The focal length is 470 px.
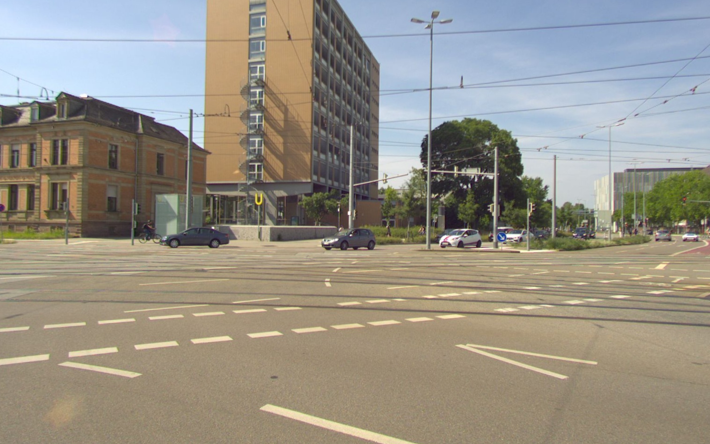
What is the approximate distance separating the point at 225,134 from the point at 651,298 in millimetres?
66864

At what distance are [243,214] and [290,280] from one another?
56.9m

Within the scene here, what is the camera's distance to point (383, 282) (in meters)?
13.0

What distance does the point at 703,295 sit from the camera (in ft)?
37.0

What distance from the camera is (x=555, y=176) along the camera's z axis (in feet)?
124

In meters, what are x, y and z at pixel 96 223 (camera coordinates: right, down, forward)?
(-25.26, 0.13, 44.75)

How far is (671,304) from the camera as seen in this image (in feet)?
31.7

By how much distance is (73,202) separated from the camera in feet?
142

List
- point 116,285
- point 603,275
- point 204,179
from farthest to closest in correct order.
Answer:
point 204,179 > point 603,275 > point 116,285

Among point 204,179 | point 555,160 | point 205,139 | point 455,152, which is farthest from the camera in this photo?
point 455,152

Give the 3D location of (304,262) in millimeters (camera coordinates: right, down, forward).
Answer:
(-2133, 1656, 19590)

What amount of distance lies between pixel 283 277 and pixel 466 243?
24011mm

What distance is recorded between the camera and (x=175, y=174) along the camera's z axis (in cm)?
5498

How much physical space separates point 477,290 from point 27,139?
168 feet

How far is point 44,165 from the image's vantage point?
146 ft

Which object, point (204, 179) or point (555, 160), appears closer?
point (555, 160)

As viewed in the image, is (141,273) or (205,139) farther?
(205,139)

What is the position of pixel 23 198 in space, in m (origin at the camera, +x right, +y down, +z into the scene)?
(-33.72, -2.30, 46.10)

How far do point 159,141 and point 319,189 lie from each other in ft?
90.4

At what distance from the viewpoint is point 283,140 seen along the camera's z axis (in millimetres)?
67610

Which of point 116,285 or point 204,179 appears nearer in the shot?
point 116,285

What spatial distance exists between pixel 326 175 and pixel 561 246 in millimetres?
43914

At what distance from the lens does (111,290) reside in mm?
10593
